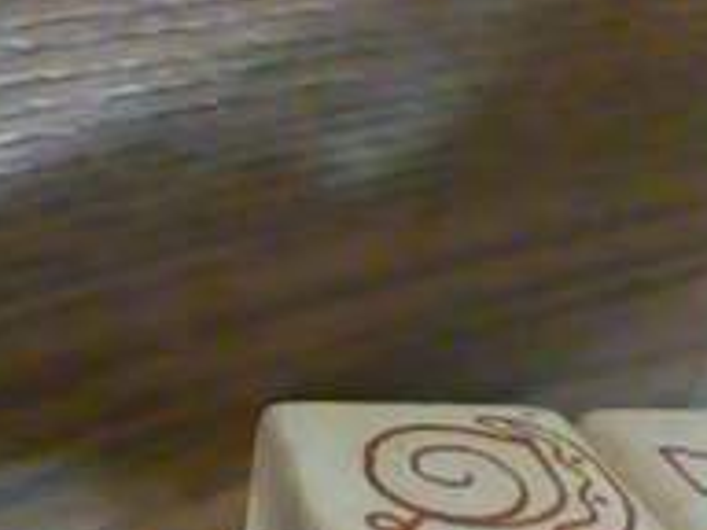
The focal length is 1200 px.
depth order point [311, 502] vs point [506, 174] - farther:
Point [506, 174].
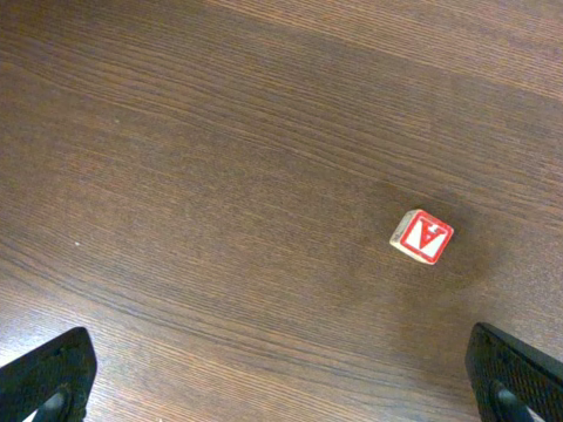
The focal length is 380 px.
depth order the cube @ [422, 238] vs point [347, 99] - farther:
Point [347, 99].
